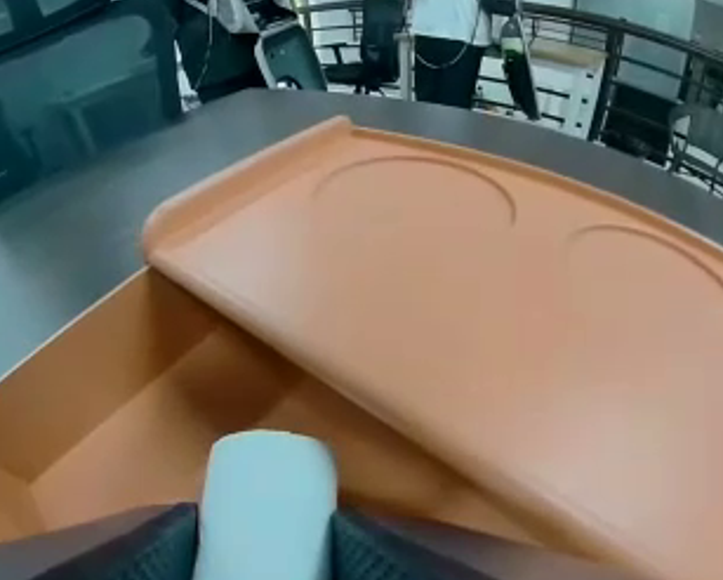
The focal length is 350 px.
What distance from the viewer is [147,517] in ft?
0.25

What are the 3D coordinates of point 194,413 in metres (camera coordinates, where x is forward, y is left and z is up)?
(0.142, 0.074, -0.056)

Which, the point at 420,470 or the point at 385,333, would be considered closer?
the point at 385,333

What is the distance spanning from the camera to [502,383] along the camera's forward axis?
98 mm

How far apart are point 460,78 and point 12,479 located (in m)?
1.95

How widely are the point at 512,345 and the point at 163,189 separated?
14.52 inches

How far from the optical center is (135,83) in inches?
21.92

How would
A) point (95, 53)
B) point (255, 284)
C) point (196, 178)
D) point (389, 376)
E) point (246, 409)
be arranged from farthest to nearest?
point (95, 53) → point (196, 178) → point (246, 409) → point (255, 284) → point (389, 376)

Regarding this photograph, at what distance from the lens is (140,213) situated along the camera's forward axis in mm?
305

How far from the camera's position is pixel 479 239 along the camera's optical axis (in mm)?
142

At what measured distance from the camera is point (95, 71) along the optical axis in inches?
19.67

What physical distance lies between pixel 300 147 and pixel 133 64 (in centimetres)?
64.2

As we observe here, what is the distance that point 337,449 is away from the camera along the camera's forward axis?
136 millimetres

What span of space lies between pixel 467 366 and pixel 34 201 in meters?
0.58

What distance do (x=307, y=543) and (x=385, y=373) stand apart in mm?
58

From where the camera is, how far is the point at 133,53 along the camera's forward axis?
536mm

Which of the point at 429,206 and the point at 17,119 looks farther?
the point at 17,119

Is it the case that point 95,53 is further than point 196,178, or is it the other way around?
point 95,53

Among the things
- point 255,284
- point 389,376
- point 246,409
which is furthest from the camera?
point 246,409

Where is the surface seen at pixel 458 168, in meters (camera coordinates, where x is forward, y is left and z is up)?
(0.183, -0.050, 0.061)

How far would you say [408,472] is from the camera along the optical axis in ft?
0.43

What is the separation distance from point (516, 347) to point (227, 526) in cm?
10.2

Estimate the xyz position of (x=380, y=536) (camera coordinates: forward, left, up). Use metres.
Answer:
(0.084, -0.008, -0.065)
